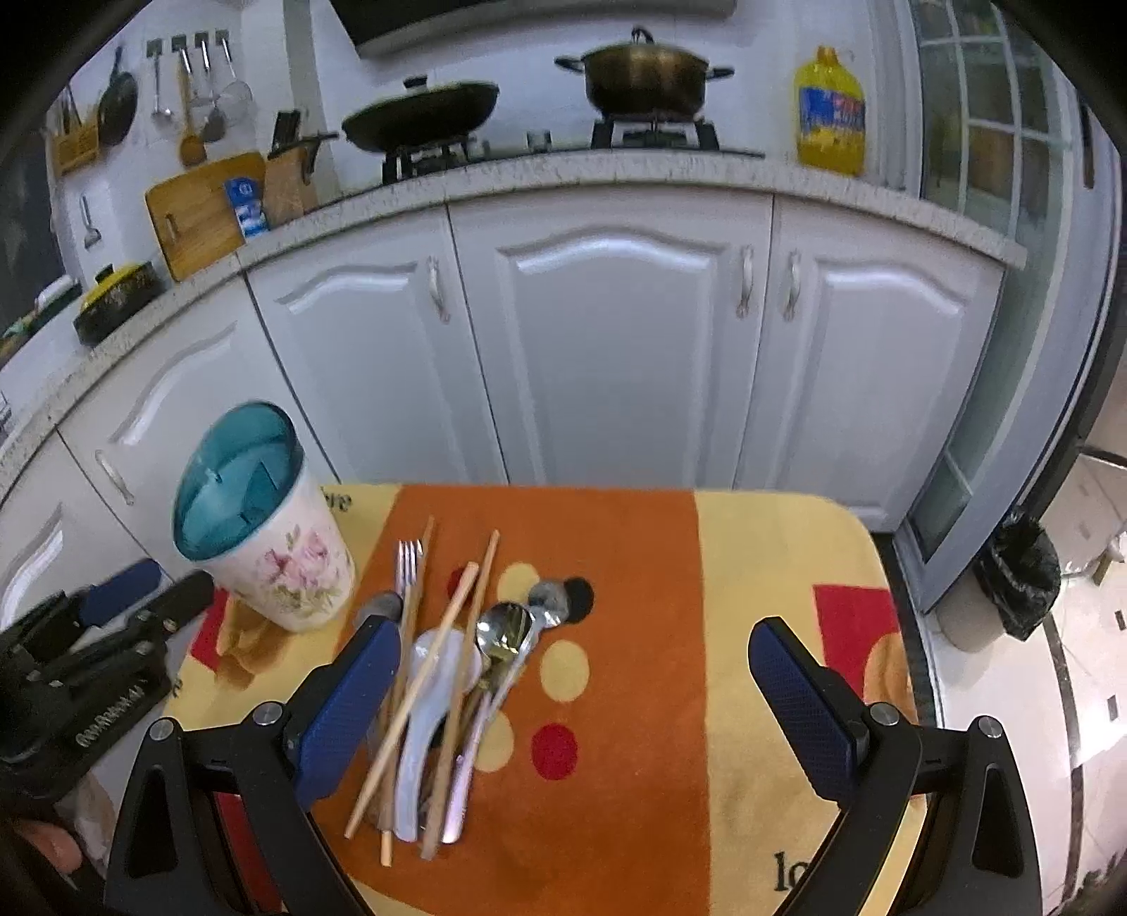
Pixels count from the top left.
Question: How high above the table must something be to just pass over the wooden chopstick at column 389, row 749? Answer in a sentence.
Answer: The top of the wooden chopstick at column 389, row 749 is 0.016 metres above the table.

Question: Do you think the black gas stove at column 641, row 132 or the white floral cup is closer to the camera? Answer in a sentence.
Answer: In the comparison between the black gas stove at column 641, row 132 and the white floral cup, the closer to the camera is the white floral cup.

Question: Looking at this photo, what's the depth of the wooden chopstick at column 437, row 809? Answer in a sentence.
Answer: The wooden chopstick at column 437, row 809 sits 0.186 metres from the camera.

